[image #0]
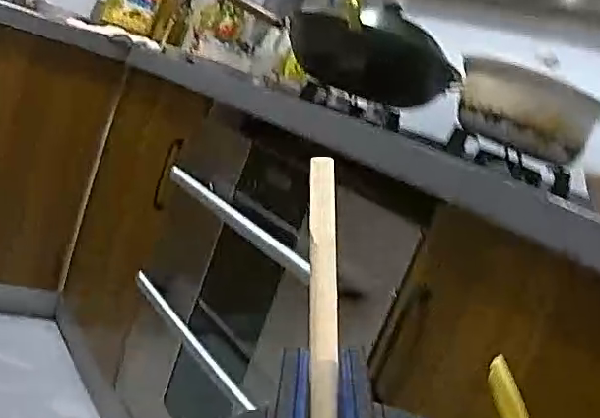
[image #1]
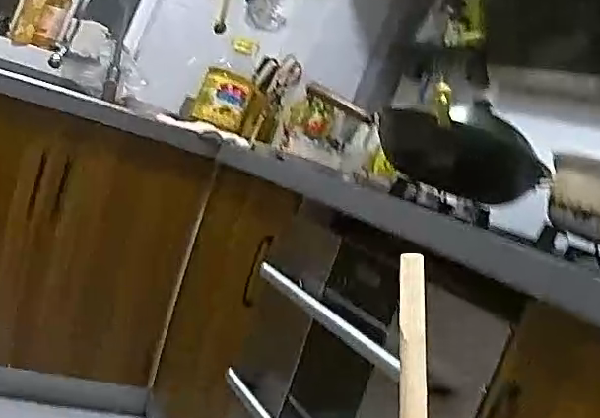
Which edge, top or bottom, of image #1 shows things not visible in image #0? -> top
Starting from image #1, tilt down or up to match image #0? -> down
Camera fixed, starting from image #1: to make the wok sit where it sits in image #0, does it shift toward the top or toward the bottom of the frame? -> toward the top
